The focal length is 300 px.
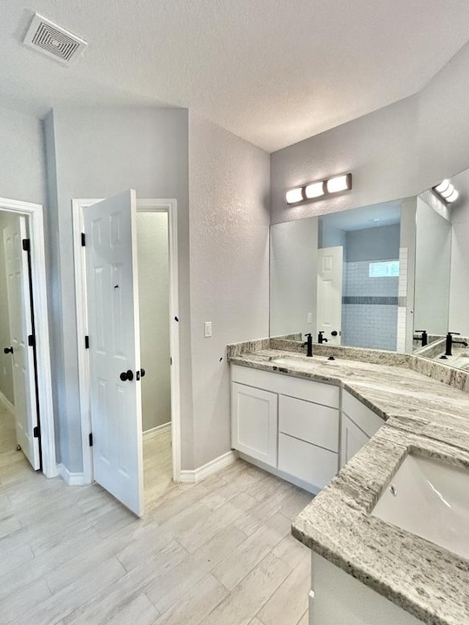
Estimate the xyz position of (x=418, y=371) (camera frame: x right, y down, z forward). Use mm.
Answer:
(1243, 403, 2101)

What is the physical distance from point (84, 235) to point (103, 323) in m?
0.67

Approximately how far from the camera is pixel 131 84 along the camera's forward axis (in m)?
1.91

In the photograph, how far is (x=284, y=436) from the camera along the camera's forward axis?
2.26m

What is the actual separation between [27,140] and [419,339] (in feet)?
10.3

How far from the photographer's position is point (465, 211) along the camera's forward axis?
72.0 inches

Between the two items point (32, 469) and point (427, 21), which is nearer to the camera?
point (427, 21)

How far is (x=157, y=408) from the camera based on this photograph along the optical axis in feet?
10.3

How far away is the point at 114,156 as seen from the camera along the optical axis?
7.28ft

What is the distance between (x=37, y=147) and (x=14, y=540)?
262 cm

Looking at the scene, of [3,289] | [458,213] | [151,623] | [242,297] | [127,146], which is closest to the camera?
[151,623]

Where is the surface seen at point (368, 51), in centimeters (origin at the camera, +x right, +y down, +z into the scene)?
(72, -141, 170)

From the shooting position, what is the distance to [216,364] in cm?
247

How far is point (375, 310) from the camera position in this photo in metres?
2.37

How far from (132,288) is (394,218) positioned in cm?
191

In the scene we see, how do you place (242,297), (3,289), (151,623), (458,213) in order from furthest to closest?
(3,289) → (242,297) → (458,213) → (151,623)

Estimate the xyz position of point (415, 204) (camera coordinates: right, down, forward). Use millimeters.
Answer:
(1244, -738, 2152)

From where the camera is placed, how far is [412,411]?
1392 mm

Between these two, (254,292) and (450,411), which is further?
(254,292)

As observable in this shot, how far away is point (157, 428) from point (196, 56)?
3055 millimetres

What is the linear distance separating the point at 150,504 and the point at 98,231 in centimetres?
193

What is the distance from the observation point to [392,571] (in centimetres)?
56

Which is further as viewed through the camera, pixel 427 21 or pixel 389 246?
pixel 389 246
